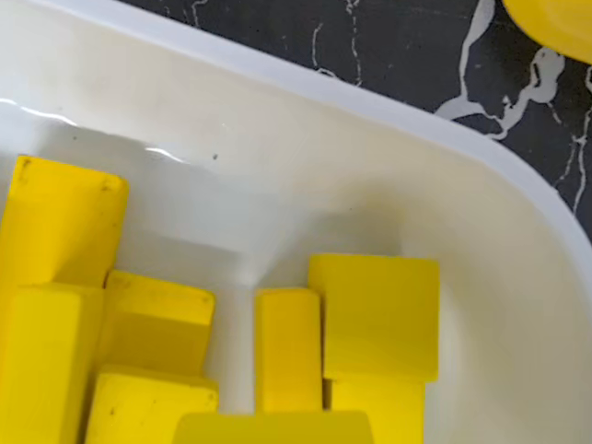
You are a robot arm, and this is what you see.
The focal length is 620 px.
| distance from camera to point x=163, y=371 | 6.5 in |
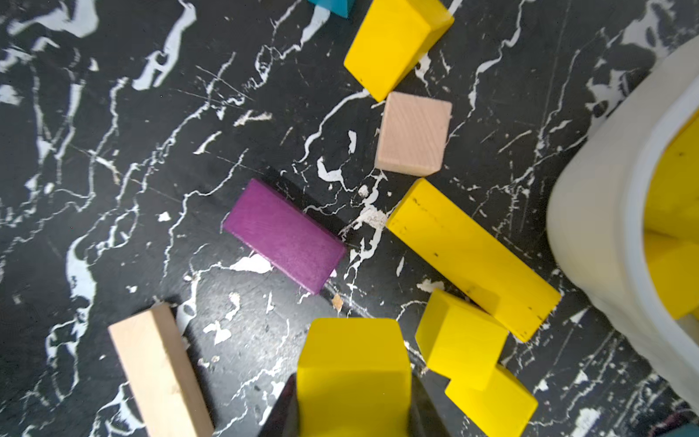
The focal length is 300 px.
| distance from camera to point x=134, y=274 | 6.6 in |
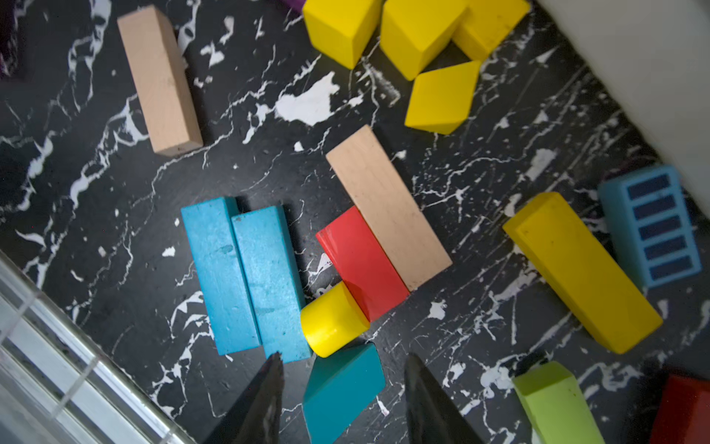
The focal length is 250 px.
| distance from camera to point x=578, y=174 | 5.8 in |
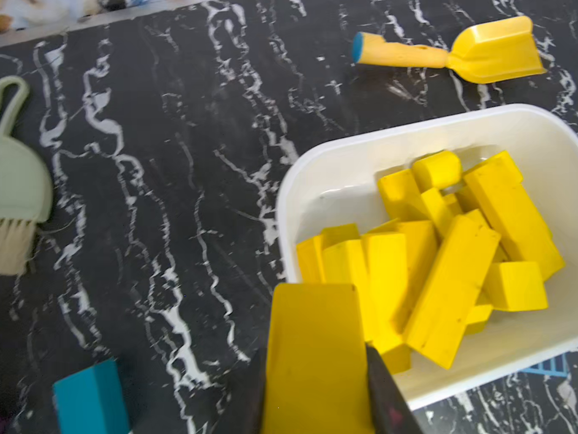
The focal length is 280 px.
| distance from camera to point x=36, y=219 | 9.6 in |
